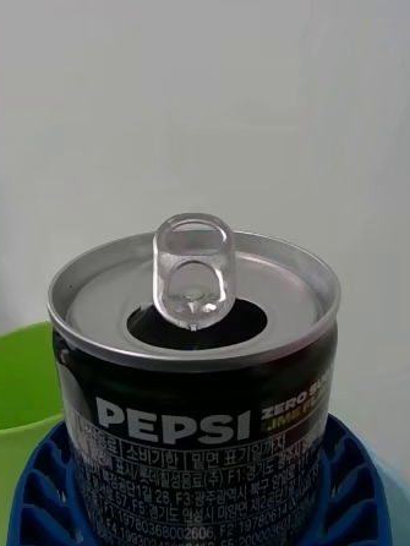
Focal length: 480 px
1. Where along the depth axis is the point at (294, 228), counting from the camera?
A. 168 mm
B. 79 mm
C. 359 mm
C
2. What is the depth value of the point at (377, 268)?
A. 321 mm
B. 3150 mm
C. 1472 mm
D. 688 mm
A
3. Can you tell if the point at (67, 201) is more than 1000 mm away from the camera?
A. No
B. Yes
A
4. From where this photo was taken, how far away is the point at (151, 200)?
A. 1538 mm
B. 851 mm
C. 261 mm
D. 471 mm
D
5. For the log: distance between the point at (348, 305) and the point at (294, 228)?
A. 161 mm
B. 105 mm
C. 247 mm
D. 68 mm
D
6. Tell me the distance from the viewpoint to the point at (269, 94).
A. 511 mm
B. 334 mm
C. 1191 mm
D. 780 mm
B
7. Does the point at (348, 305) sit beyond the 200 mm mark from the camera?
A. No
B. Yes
B
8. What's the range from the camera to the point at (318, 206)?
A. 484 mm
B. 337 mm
B
